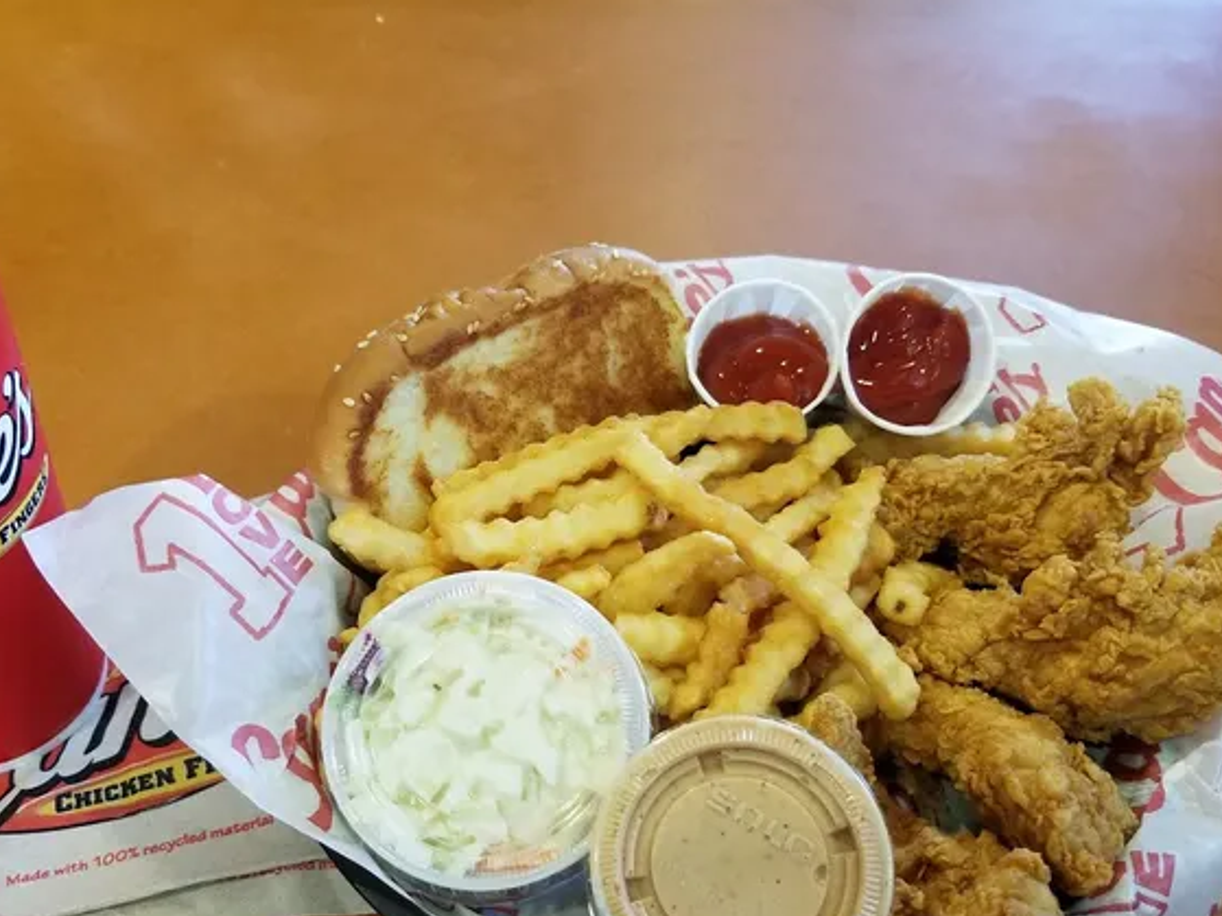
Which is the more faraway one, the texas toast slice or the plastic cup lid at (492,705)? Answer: texas toast slice
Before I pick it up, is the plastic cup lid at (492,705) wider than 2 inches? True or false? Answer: True
